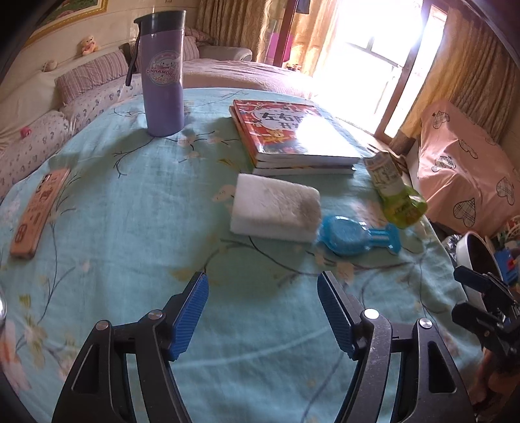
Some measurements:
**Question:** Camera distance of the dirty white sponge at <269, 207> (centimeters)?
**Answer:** 16.1 cm.

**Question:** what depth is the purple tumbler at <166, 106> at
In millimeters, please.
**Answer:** 230 mm.

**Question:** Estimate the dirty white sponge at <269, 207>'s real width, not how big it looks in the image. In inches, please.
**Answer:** 2.0 in.

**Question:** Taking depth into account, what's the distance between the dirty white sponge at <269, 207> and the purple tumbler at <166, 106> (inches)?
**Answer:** 8.7 in.

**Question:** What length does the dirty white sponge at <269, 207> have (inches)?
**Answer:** 2.9 in.

